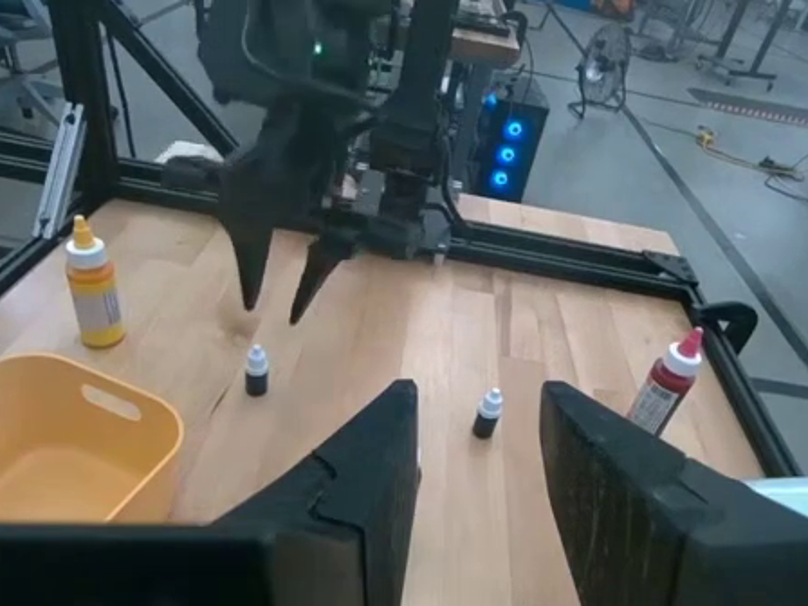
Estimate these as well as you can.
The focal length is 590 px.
If you measured the small bottle @ [89, 267] with a tape, what would you get along its longest side?
Answer: I'd guess 113mm.
In three-dimensional space, how far apart are the orange tray @ [62, 459] and the small bottle @ [89, 267]?
Answer: About 148mm apart.
What is the distance between the camera and the orange tray @ [62, 459]?
Answer: Looks like 408mm.
